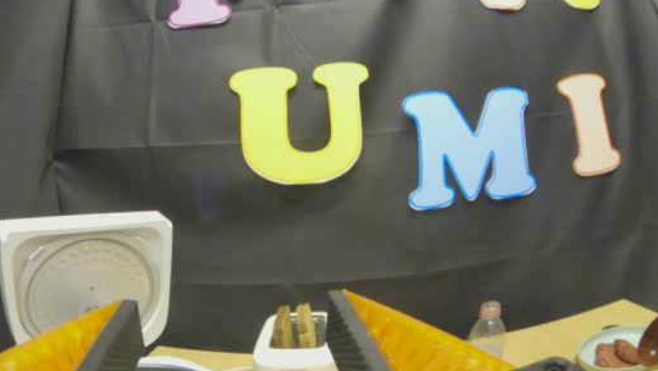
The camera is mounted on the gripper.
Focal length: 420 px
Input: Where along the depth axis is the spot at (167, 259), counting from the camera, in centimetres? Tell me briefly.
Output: Close to 57.4 cm.
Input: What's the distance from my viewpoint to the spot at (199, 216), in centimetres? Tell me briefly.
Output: Maybe 98.8 cm.
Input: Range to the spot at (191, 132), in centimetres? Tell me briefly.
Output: Approximately 99.8 cm.
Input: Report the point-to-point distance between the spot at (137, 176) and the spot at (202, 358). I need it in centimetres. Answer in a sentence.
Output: I'd say 56.5 cm.
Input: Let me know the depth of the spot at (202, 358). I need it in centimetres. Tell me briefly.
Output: Close to 89.5 cm.
